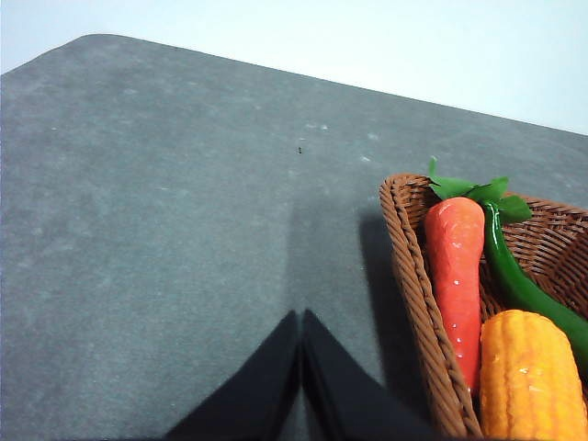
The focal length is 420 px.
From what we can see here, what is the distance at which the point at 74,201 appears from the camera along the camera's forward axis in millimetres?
322

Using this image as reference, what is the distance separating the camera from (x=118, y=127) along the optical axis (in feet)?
1.408

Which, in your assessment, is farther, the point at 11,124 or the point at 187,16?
the point at 187,16

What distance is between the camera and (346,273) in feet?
1.054

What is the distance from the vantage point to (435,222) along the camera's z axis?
297 mm

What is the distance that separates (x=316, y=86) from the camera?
683 mm

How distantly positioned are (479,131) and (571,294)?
15.31 inches

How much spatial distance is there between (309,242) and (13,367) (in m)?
0.208

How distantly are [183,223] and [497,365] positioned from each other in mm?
237

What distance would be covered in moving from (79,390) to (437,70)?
684 millimetres

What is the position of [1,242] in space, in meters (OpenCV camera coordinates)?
(-0.199, 0.014, 0.274)

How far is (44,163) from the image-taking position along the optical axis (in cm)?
35.3

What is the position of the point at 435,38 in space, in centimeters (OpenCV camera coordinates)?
(20.9, -29.2, 67.4)

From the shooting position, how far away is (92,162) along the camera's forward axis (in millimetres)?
369

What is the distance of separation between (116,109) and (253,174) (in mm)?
179

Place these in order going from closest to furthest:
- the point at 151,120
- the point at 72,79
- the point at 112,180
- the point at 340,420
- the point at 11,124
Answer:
the point at 340,420 < the point at 112,180 < the point at 11,124 < the point at 151,120 < the point at 72,79

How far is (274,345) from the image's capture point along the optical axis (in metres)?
0.102

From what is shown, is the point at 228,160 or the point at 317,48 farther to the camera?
the point at 317,48

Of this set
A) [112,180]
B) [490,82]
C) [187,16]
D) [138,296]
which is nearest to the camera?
[138,296]

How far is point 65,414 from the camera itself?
0.197 m

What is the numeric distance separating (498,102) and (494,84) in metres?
0.035

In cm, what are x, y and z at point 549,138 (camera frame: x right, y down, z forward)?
(41.2, -13.8, 70.8)

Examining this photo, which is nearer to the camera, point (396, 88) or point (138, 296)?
point (138, 296)
